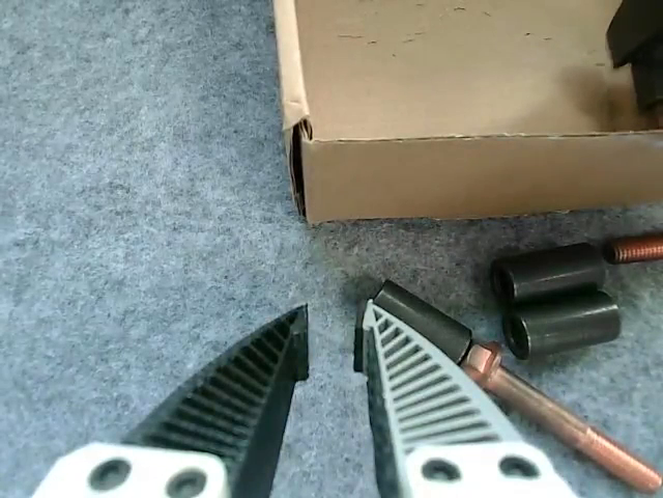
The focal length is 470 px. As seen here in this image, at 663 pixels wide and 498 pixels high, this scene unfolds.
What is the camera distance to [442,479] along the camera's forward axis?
0.243 feet

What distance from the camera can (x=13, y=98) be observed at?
193 millimetres

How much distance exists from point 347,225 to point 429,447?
110mm

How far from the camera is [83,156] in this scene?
0.186 m

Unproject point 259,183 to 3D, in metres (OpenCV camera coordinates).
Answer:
(-0.028, -0.026, 0.183)

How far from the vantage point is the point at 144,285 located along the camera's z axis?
0.170m

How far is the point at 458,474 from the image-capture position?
73mm

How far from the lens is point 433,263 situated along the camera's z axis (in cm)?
17.5

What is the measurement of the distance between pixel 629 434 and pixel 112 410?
17.4cm

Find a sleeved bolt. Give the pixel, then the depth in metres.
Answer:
(424, 316), 0.154 metres

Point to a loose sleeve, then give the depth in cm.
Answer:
[549, 271], 15.9 cm

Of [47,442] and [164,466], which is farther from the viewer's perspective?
[47,442]

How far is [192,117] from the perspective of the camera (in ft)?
0.629

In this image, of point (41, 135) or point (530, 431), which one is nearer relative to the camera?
point (530, 431)

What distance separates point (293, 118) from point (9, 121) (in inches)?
5.63

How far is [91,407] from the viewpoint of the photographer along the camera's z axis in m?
0.157

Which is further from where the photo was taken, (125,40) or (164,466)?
(125,40)

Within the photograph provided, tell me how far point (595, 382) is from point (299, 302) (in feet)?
0.350

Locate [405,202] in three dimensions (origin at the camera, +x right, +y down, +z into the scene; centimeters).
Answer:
(2.6, -1.6, 16.0)
